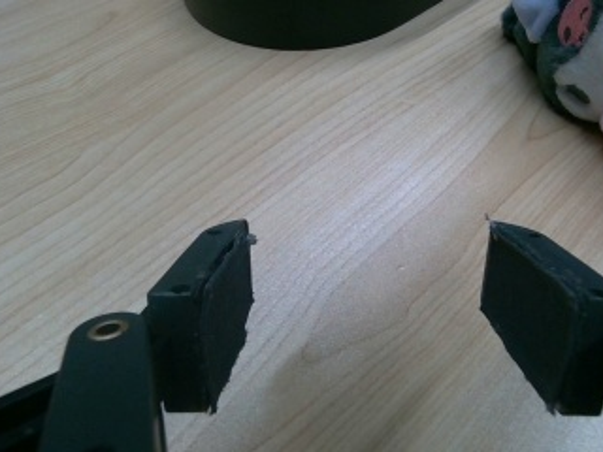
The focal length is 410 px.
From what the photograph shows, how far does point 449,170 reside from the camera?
15.8 cm

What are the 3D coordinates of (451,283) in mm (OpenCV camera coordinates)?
(49, 19, 132)

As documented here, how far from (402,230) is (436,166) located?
34mm

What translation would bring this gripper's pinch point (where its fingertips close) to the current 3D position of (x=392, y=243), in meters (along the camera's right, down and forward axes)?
(0.015, -0.001, 0.029)

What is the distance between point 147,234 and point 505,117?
0.15 metres

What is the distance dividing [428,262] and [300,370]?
5.5 cm

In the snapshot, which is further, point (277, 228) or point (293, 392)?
point (277, 228)

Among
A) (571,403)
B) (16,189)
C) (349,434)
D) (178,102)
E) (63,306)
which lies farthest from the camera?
(178,102)

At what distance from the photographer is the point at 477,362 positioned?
0.12m

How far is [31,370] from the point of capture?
12.9 centimetres

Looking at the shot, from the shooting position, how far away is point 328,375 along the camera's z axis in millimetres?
119

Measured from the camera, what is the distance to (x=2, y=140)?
0.19 metres

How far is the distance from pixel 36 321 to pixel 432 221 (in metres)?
0.14

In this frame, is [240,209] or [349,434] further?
[240,209]

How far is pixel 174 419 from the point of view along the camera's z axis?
117 mm

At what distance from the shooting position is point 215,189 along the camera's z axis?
0.16 m

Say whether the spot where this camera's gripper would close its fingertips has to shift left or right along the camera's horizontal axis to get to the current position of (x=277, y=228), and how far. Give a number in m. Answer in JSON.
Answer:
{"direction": "left", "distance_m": 0.026}

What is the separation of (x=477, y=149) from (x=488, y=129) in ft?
0.05

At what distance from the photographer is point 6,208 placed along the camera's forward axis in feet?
0.54

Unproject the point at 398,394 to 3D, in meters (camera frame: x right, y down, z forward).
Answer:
(0.028, 0.048, 0.115)

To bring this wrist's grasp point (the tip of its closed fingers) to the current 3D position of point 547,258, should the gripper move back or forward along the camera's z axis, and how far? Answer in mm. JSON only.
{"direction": "back", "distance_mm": 37}

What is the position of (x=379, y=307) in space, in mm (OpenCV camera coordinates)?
(25, 26, 129)

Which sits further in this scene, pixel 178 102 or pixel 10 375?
pixel 178 102

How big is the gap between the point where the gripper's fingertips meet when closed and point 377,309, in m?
0.03

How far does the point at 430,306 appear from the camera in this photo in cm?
12.8

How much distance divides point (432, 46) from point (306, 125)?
84 mm

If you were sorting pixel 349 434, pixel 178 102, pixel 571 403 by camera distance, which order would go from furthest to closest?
pixel 178 102 → pixel 349 434 → pixel 571 403
